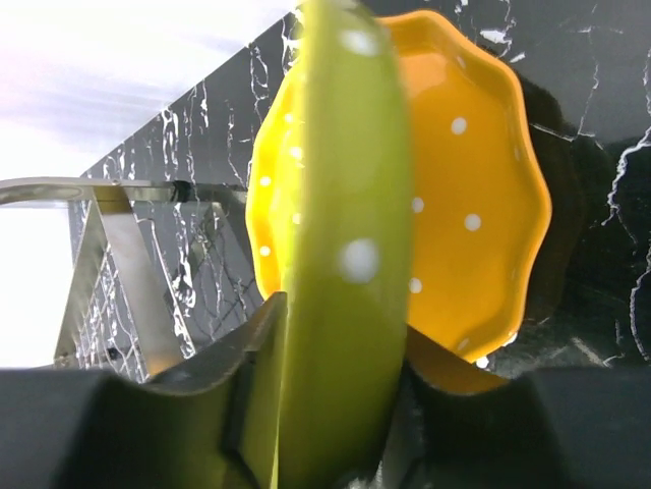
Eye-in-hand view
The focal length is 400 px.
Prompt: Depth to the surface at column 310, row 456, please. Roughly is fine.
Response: Around 0.10 metres.

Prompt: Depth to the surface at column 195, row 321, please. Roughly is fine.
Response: Around 0.41 metres.

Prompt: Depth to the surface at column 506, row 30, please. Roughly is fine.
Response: Around 0.17 metres.

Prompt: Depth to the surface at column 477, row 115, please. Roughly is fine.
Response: Around 0.17 metres.

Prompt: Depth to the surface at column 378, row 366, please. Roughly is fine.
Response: Around 0.09 metres.

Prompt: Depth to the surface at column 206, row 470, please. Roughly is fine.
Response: Around 0.07 metres.

